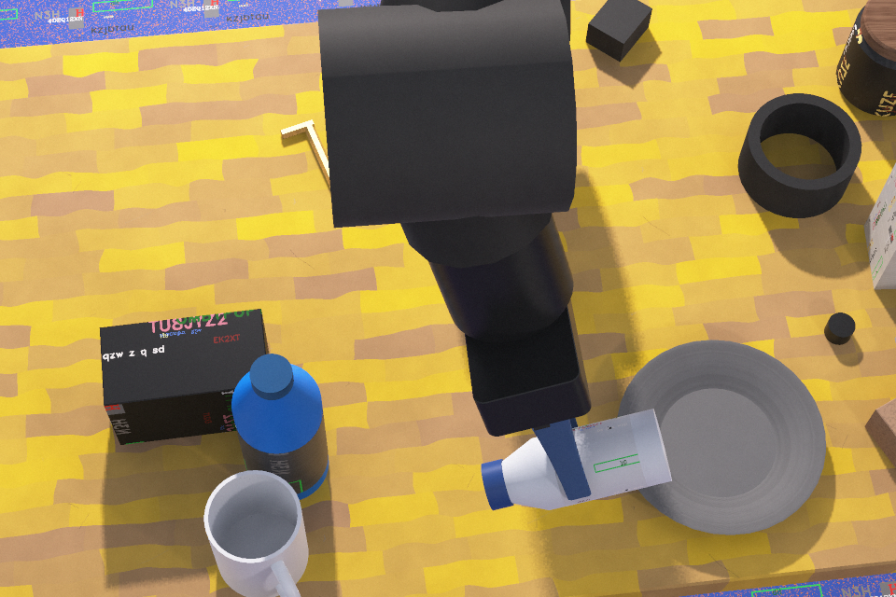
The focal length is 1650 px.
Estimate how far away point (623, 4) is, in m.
1.482
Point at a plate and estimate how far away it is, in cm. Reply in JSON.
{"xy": [730, 436], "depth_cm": 132.2}
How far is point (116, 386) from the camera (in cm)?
124.6
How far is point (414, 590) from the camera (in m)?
1.264
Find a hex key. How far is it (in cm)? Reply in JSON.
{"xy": [314, 142], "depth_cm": 143.3}
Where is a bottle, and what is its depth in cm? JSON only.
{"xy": [602, 457], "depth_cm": 100.0}
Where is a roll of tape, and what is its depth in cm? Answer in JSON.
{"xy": [812, 125], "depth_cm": 143.9}
